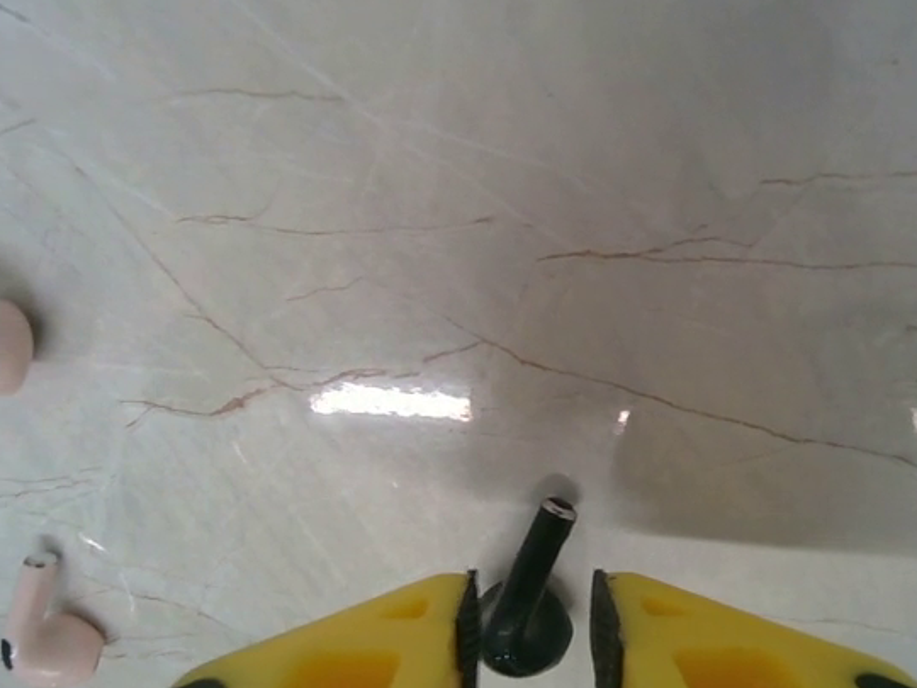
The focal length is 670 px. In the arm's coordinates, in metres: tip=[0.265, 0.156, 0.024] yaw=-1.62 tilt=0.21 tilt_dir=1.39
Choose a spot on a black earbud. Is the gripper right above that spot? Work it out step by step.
Black earbud: pixel (525, 620)
Spot straight below the gripper: (547, 557)
Gap right in the picture ~ -0.003 m
Gap up in the picture ~ -0.012 m
Picture right, in the arm's axes = (cos(yaw), sin(yaw)) = (cos(-1.62), sin(-1.62)) = (-0.049, -0.999)
Picture up, in the arm's axes = (-sin(yaw), cos(yaw)) = (0.999, -0.049)
Move = gap right * picture right + gap up * picture up = -0.003 * (-0.049, -0.999) + (-0.012) * (0.999, -0.049) = (-0.012, 0.004) m
Goal = tip + move = (0.265, 0.156) + (-0.012, 0.004) = (0.253, 0.160) m
Length of the move = sqrt((-0.012)**2 + 0.004**2) = 0.013 m
Lined up (within 0.02 m)? 0.013 < 0.02, so yes
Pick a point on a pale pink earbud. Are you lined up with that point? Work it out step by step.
Pale pink earbud: pixel (53, 651)
Spot straight below the gripper: (547, 557)
Gap right in the picture ~ -0.107 m
Gap up in the picture ~ -0.043 m
Picture right, in the arm's axes = (cos(yaw), sin(yaw)) = (cos(-1.62), sin(-1.62)) = (-0.049, -0.999)
Picture up, in the arm's axes = (-sin(yaw), cos(yaw)) = (0.999, -0.049)
Move = gap right * picture right + gap up * picture up = -0.107 * (-0.049, -0.999) + (-0.043) * (0.999, -0.049) = (-0.038, 0.109) m
Goal = tip + move = (0.265, 0.156) + (-0.038, 0.109) = (0.227, 0.265) m
Length of the move = sqrt((-0.038)**2 + 0.109**2) = 0.115 m
Lined up (within 0.02 m)? 0.115 >= 0.02, so no
